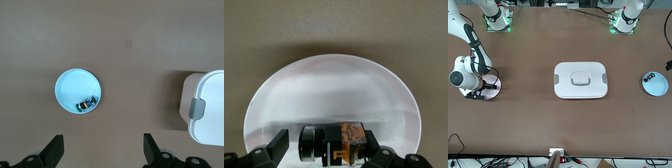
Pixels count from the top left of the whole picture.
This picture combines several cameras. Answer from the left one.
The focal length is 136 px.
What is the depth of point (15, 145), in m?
0.616
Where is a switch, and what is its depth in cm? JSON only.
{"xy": [85, 103], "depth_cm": 52.3}
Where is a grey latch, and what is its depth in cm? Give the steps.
Pixel: (197, 109)
Opposite edges: (195, 120), (198, 99)
Size in pixels = √((198 − 195)² + (120 − 99)²) = 21 px
Real size ≈ 6.4 cm
Depth = focal length × real size ÷ size in pixels = 136 × 6.4 ÷ 21 = 41.4 cm
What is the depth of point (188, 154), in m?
0.597
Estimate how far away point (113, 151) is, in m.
0.605
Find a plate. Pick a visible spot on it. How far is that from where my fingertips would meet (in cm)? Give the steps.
Where the fingertips would meet: at (104, 136), depth ≈ 16.4 cm
Plate: at (70, 91), depth ≈ 55.6 cm
Forward = object depth − fingertip depth = 55.6 − 16.4 = 39.2 cm
Right of the fingertips ≈ -16.4 cm
Down from the fingertips ≈ -3.9 cm
Distance = √(forward² + right² + down²) = √(39.2² + (-16.4)² + (-3.9)²) = 42.7 cm
